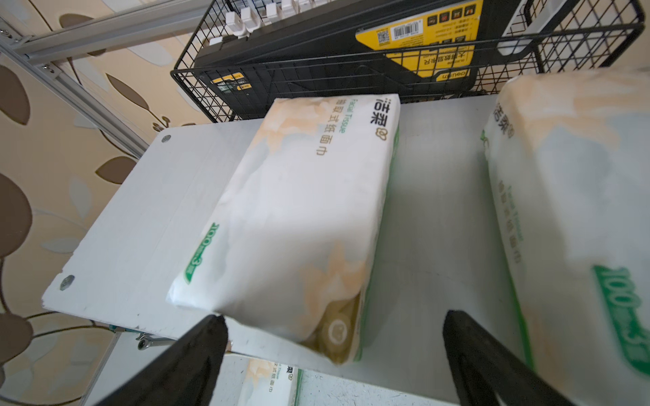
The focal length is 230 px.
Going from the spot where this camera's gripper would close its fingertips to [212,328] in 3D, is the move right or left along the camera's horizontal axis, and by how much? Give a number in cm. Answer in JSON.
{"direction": "left", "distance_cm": 4.3}

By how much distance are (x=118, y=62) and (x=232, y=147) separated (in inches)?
15.82

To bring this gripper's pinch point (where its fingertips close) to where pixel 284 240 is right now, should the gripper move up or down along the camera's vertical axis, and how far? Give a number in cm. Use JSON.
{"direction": "up", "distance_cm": 3.4}

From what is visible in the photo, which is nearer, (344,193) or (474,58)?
(344,193)

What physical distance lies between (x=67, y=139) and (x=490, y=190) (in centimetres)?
77.8

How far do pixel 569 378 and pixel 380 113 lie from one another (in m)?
0.132

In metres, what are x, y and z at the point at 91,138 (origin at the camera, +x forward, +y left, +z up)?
(0.543, 0.565, 0.136)

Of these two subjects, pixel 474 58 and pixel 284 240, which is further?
pixel 474 58

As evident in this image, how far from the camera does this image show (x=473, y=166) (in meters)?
0.166

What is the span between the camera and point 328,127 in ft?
0.432

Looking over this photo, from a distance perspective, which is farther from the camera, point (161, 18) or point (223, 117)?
point (161, 18)

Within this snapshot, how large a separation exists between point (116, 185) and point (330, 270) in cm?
75.4

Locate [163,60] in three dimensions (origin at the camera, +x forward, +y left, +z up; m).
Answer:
(0.413, 0.300, 0.237)

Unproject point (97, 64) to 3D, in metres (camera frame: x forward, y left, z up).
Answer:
(0.441, 0.449, 0.245)

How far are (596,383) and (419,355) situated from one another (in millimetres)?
63

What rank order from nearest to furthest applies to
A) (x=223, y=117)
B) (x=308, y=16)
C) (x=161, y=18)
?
(x=308, y=16) → (x=223, y=117) → (x=161, y=18)

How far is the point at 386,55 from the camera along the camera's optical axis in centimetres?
18.1

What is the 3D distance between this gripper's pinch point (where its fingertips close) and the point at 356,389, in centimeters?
39.6

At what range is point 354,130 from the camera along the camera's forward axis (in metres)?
0.127

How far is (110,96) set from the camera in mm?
505

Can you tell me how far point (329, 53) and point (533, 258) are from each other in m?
0.183

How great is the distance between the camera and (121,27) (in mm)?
355

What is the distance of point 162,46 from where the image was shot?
0.392m

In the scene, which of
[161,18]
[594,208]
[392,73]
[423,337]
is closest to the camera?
[594,208]

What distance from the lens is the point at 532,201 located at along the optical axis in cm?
10.4

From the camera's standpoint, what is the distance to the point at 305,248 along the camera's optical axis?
0.097 metres

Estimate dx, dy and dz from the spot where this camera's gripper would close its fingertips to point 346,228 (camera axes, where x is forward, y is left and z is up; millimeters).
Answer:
(3, -8, 39)
